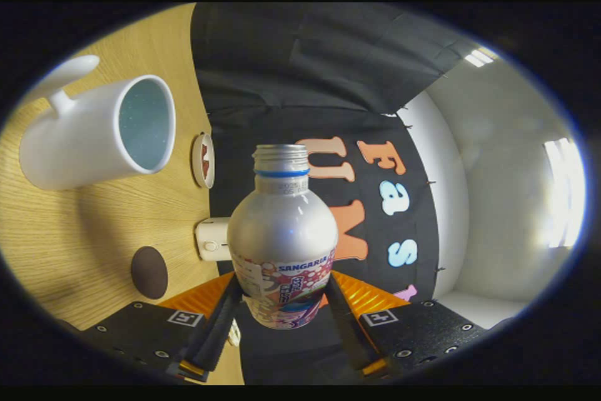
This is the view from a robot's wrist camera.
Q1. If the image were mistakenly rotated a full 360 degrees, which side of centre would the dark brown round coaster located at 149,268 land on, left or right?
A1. Left

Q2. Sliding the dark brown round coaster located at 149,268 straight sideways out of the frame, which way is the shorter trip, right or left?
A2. Left

